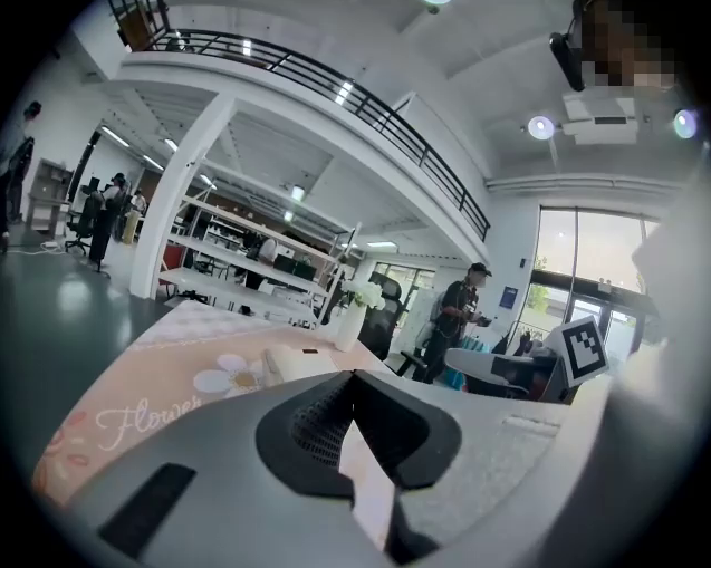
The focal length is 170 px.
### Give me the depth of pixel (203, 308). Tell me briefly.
Close to 1.4 ft.

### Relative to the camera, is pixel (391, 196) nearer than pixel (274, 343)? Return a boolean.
False

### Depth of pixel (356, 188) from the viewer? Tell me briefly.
About 9.1 ft.

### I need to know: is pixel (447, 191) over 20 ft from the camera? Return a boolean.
False

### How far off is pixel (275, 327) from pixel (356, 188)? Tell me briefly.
Roughly 9.6 ft.

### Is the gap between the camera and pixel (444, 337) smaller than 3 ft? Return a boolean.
False

